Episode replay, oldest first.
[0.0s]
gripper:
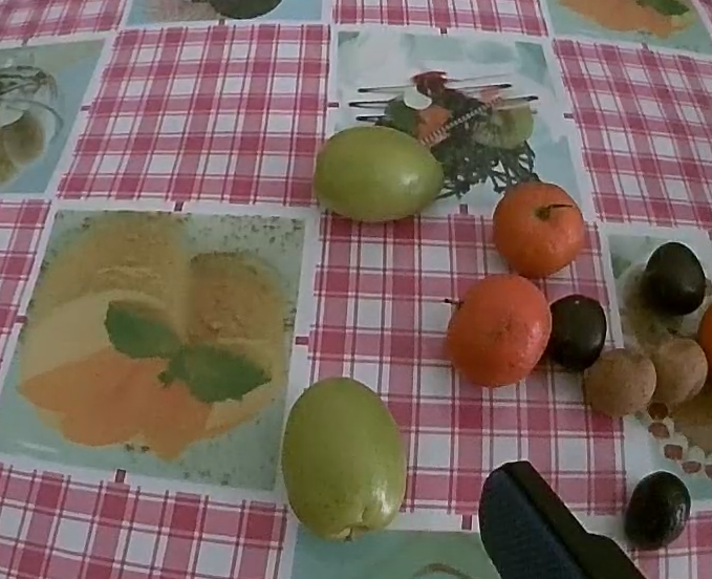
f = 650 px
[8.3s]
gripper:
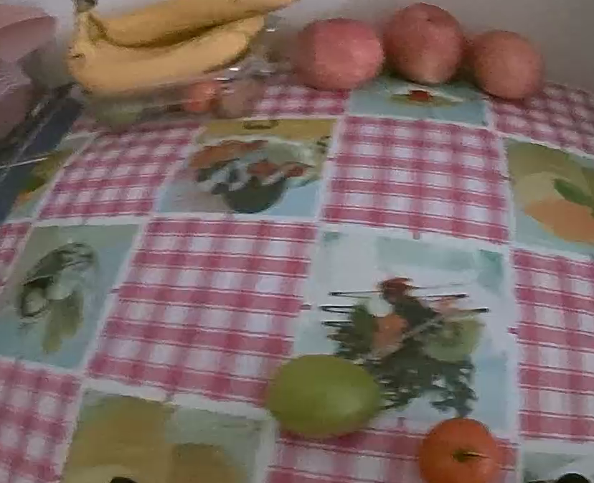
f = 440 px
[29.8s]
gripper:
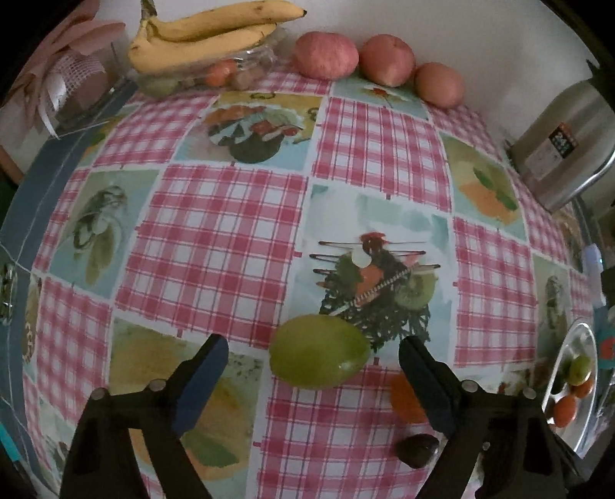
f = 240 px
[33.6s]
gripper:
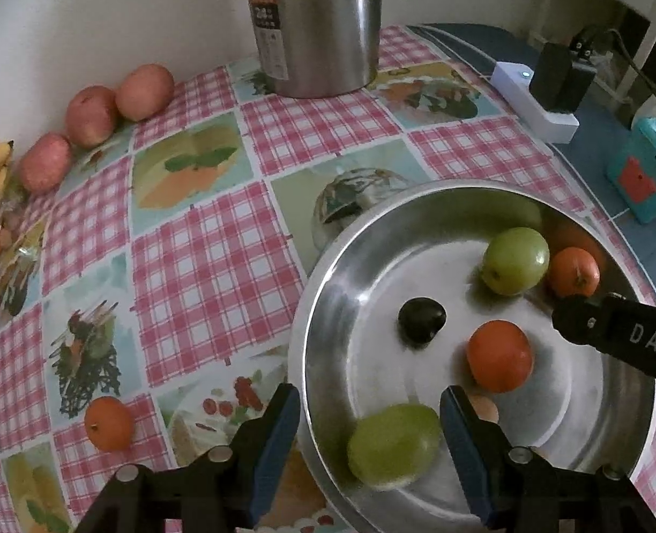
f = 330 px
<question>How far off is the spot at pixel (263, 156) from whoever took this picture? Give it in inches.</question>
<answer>The camera is 10.6 inches from the spot at pixel (263, 156).</answer>
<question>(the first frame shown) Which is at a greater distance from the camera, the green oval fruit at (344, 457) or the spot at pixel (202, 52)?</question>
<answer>The spot at pixel (202, 52) is farther.</answer>
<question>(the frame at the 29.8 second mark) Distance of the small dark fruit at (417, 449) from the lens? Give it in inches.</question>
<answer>About 4.1 inches from the camera.</answer>
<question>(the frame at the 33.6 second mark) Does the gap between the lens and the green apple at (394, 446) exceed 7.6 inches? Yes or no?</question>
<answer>No.</answer>
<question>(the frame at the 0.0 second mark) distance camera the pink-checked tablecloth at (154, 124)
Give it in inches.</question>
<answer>Maybe 12.0 inches.</answer>
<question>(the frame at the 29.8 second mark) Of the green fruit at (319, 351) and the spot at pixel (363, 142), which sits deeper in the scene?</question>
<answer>Looks like the spot at pixel (363, 142).</answer>
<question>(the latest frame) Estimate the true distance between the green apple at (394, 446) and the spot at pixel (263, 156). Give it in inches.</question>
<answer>approx 9.4 inches</answer>
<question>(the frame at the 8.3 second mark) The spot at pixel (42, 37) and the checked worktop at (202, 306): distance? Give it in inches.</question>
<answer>About 12.1 inches apart.</answer>
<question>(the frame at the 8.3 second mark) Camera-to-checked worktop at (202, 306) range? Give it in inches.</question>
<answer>10.3 inches from the camera.</answer>
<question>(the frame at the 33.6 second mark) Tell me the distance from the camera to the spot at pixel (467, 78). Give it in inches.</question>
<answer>Close to 12.4 inches.</answer>
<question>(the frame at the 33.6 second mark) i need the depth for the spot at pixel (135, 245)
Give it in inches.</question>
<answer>9.5 inches or so.</answer>
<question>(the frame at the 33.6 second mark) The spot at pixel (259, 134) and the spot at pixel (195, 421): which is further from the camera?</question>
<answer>the spot at pixel (259, 134)</answer>
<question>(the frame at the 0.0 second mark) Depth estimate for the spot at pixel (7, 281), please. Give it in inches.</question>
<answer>I'd estimate 10.1 inches.</answer>
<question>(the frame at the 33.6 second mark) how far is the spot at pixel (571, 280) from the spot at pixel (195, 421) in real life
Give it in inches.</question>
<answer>Just about 10.0 inches.</answer>
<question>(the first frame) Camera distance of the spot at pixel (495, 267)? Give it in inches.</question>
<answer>Estimated at 10.5 inches.</answer>
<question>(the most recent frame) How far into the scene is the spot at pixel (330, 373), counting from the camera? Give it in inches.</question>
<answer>6.7 inches, roughly.</answer>
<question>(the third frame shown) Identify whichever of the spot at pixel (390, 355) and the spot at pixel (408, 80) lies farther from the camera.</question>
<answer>The spot at pixel (408, 80), by depth.</answer>
